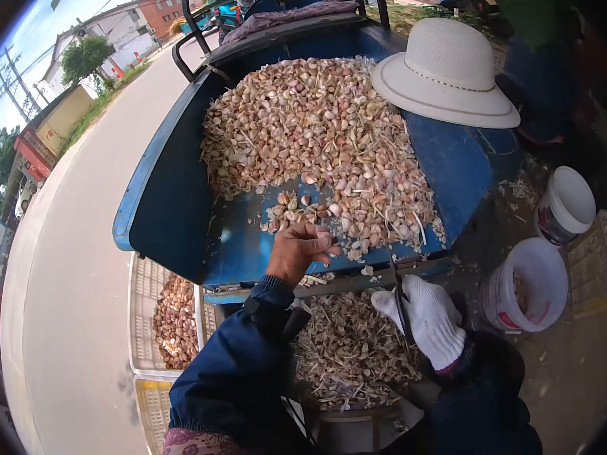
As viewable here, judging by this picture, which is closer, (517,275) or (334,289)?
(334,289)

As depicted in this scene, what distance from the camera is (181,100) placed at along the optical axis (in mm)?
648

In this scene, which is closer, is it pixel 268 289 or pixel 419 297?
pixel 419 297

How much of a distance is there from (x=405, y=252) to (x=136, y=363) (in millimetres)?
943

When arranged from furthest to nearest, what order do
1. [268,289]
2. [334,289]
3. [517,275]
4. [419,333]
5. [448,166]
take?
[517,275] → [334,289] → [448,166] → [268,289] → [419,333]

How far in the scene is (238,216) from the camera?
0.636 meters

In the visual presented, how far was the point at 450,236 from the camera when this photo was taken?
429 mm

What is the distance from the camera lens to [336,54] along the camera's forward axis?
1.090 m

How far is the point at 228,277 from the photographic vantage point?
1.802 ft

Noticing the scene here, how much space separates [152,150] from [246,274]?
0.422m

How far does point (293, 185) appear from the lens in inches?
24.95

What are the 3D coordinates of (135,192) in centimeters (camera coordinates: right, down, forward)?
(-38.3, -8.1, 42.5)

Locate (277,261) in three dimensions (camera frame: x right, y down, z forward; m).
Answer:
(-0.039, 0.051, 0.349)

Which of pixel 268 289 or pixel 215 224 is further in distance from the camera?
pixel 215 224

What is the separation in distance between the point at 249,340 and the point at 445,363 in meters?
0.257

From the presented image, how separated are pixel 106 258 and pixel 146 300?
31.96 inches

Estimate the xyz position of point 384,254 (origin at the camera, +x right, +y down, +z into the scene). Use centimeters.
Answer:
(17.3, 5.8, 47.5)

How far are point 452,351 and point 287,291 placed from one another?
9.92 inches

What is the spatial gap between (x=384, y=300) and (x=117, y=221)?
55.0cm

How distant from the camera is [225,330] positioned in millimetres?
307

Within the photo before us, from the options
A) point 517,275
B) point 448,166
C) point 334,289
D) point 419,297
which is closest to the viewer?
point 419,297

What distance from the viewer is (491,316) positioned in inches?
20.90

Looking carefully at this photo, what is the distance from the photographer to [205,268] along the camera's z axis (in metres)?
0.585
